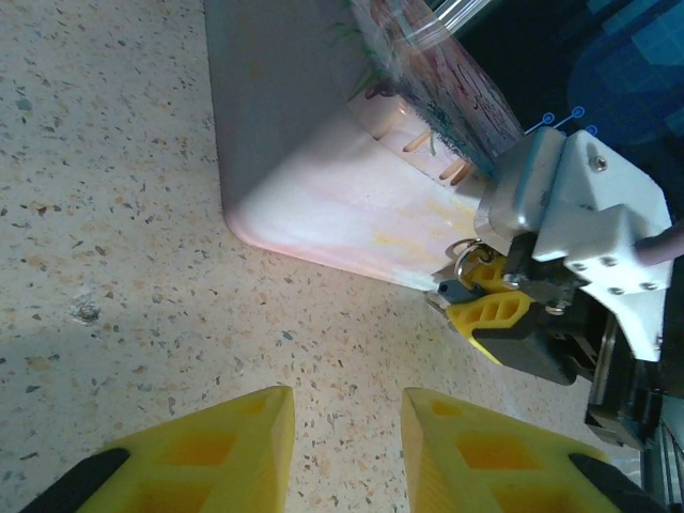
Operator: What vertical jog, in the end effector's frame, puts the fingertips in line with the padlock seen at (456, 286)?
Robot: Down: 44 mm
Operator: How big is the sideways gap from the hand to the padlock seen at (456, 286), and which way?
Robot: Right: 58 mm
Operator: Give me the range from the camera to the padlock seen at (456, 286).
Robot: 224 mm
